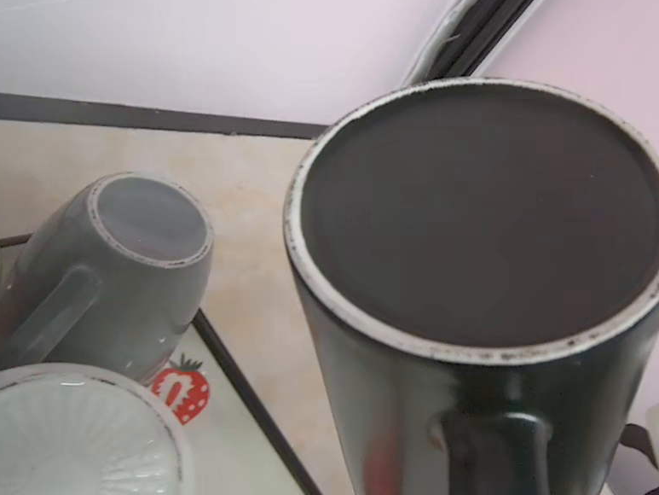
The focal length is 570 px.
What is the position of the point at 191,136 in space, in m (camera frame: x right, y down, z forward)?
(-0.102, -0.084, 0.507)

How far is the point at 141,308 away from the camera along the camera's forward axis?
286 mm

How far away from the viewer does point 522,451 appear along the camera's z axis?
0.274 ft

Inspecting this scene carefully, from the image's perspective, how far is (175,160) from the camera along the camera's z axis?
1.575 feet

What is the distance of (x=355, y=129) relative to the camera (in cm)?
12.1

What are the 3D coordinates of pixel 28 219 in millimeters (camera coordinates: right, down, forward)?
(-163, -16, 390)

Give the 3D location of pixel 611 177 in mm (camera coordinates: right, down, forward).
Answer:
(53, -13, 99)

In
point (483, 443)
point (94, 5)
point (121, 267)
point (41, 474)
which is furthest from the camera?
point (94, 5)

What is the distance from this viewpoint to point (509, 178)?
4.15 inches

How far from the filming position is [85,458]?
0.764 feet

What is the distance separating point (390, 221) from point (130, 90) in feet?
1.490

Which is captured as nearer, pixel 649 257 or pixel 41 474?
pixel 649 257

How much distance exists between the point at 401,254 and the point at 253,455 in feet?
0.961

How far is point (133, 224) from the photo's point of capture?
284mm

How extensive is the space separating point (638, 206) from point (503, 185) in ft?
0.083

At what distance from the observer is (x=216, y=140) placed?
523mm

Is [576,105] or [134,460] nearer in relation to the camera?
[576,105]

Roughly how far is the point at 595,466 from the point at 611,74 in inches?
21.75

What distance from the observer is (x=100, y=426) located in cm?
24.1

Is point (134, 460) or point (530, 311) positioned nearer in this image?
point (530, 311)

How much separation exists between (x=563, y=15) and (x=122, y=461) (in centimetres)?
57.1

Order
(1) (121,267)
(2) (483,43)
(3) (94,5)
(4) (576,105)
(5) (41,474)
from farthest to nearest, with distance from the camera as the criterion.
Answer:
(2) (483,43) → (3) (94,5) → (1) (121,267) → (5) (41,474) → (4) (576,105)

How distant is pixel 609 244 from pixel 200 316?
323 millimetres
